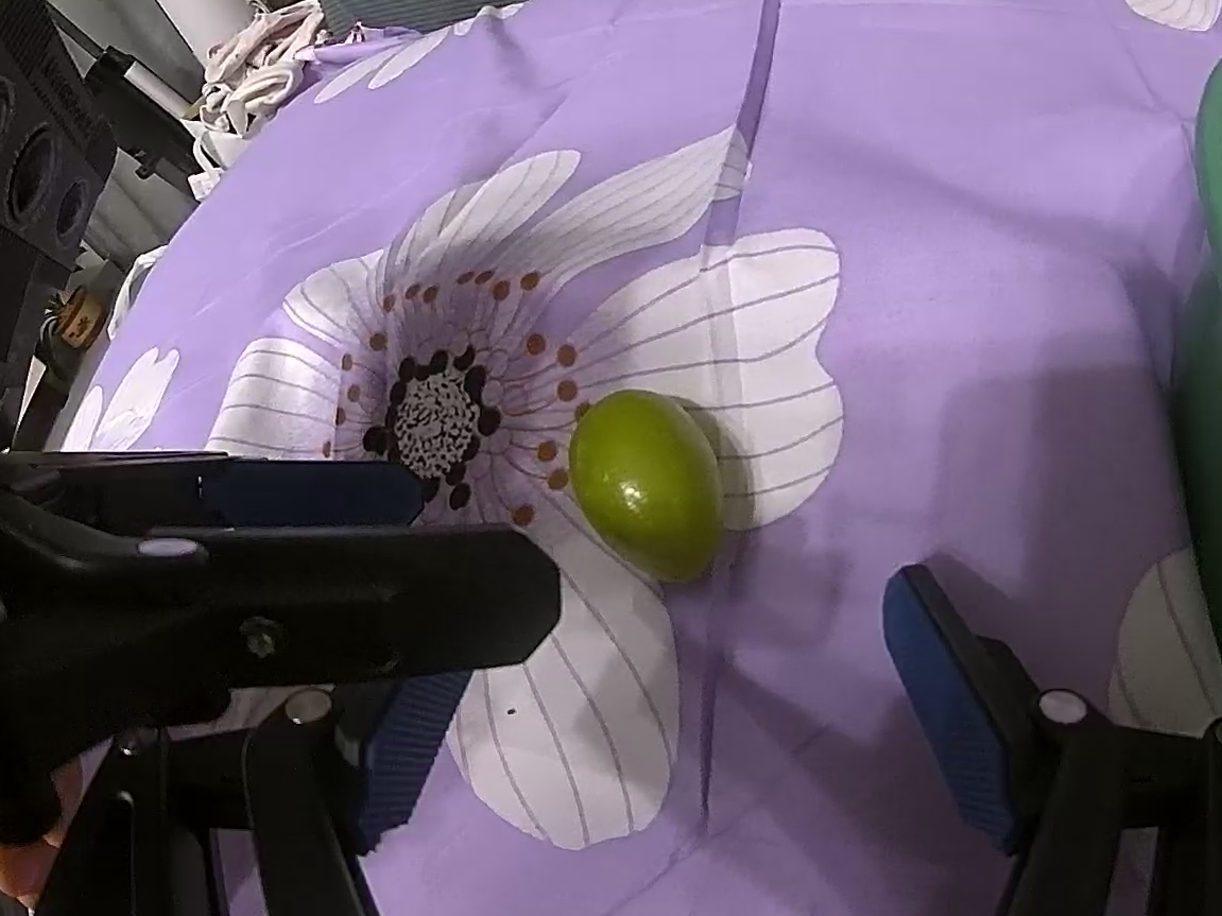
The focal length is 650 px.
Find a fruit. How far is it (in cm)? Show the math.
Location: (644, 471)
Opposite edges: (596, 402), (706, 567)
Size in pixels = √((706 − 596)² + (567 − 402)²) = 198 px
Physical size ≈ 4.5 cm
Distance from the camera = focal length × physical size ÷ size in pixels = 650 × 4.5 ÷ 198 = 14.8 cm
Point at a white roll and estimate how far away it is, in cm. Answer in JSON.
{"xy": [213, 21], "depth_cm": 72.6}
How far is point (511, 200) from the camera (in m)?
0.22
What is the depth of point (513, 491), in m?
0.18
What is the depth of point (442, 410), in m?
0.19
